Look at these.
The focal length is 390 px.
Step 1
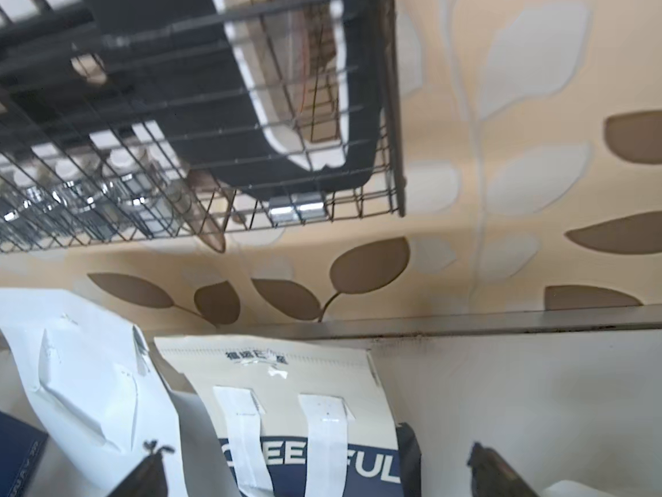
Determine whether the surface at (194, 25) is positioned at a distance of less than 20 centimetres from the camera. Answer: yep
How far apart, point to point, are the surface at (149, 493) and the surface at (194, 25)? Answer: 12.3 centimetres
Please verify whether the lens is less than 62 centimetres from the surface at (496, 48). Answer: yep
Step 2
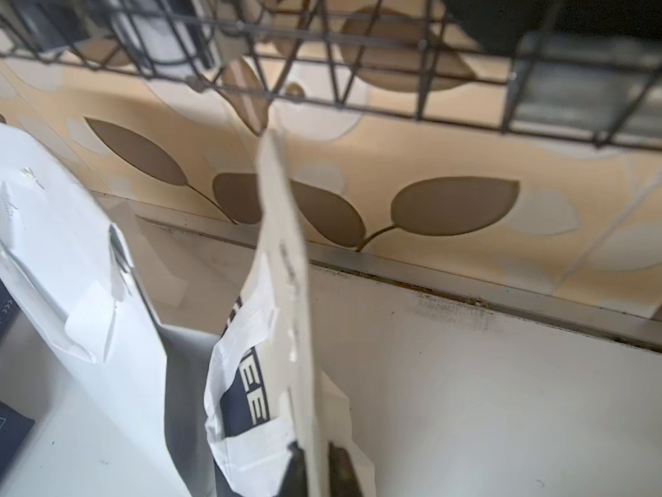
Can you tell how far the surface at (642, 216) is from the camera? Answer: 28.7 centimetres
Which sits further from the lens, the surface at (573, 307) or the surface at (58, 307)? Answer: the surface at (573, 307)
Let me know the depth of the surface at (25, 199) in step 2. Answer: 23.1 centimetres
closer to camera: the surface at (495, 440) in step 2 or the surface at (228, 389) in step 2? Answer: the surface at (228, 389) in step 2
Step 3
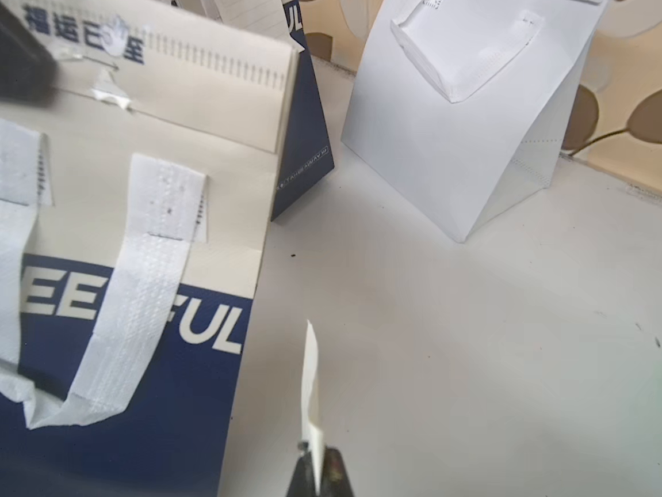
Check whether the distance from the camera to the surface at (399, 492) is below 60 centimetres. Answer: yep
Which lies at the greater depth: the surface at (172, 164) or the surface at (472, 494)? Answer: the surface at (472, 494)
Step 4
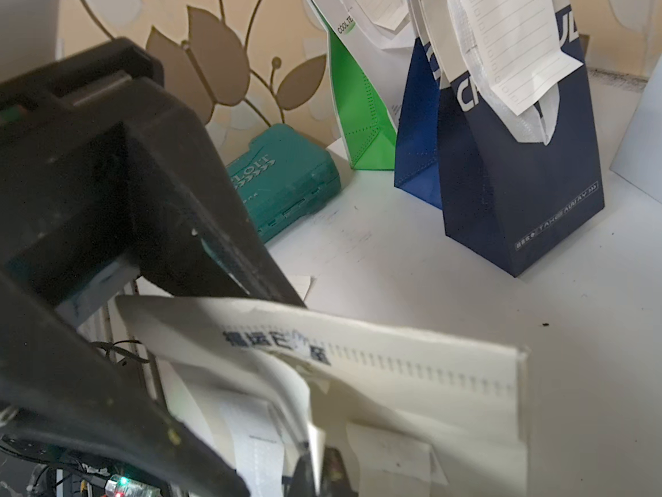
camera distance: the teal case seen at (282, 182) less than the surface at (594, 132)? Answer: nope
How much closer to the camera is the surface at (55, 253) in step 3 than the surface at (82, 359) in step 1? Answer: 17.8 centimetres
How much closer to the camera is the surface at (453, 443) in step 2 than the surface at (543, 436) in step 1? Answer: 5.7 centimetres
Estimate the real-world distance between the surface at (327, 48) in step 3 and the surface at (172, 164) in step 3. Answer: 66.1 centimetres
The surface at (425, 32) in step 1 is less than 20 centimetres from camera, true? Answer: nope
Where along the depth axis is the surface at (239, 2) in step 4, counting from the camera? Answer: 55.7 centimetres
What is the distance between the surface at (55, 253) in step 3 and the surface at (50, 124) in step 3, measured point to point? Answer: 4.1 centimetres
